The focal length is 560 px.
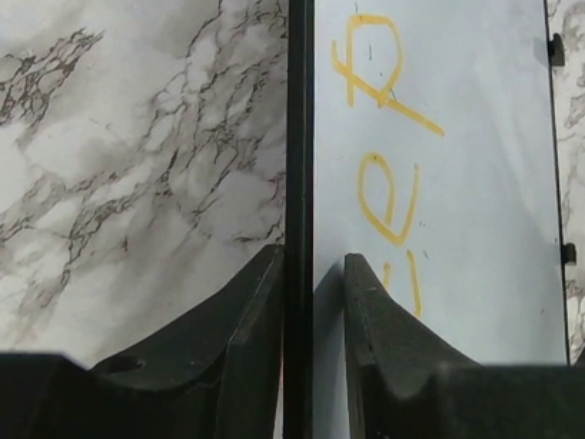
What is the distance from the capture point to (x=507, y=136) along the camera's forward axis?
0.29 meters

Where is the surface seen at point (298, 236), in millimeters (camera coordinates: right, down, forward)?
(2, 4, 139)

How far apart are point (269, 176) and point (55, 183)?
114 millimetres

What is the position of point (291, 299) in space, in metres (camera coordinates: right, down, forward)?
(0.000, 0.019, 0.135)

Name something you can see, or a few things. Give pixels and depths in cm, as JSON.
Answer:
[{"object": "whiteboard", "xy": [445, 20], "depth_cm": 23.1}, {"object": "marble table", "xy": [59, 62], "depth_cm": 29.7}]

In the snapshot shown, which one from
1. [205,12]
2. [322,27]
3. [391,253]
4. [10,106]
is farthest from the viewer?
[205,12]

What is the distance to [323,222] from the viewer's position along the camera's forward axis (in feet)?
0.48

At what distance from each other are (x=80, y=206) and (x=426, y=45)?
189mm

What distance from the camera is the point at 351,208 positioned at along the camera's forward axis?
6.24 inches

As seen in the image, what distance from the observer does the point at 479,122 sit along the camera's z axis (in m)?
0.26

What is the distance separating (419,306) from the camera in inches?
7.47

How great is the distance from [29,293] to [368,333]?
237 millimetres

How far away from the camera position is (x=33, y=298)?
0.28 meters

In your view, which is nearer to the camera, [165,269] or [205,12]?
[165,269]

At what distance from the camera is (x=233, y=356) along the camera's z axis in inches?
3.20

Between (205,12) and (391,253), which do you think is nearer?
(391,253)

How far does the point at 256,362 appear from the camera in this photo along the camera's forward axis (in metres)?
0.09

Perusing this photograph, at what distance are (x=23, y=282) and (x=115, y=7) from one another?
0.501 ft
